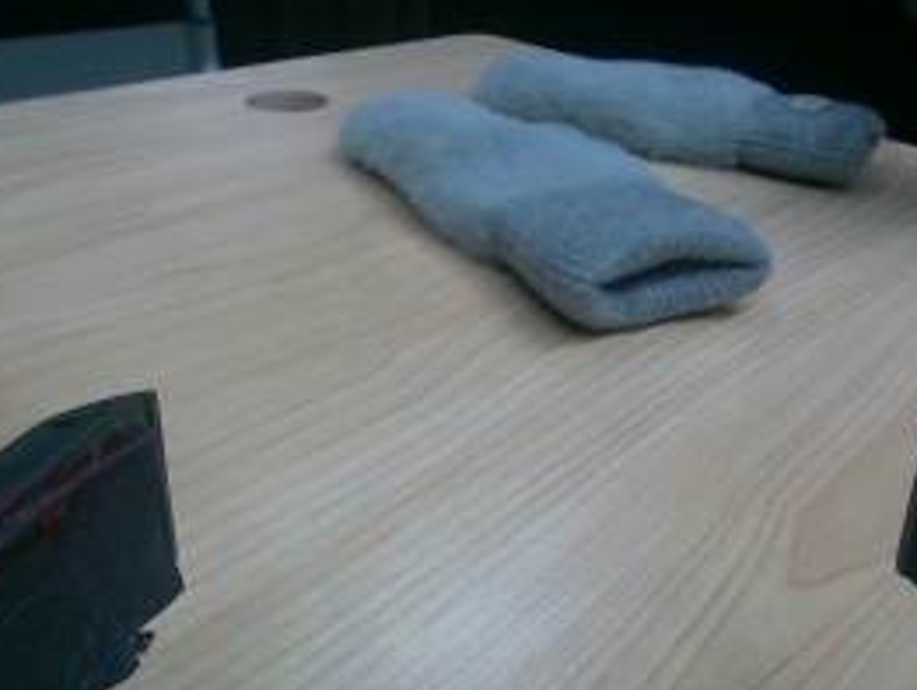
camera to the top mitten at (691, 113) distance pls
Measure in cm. 39.3 centimetres
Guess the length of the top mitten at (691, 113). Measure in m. 0.213 metres
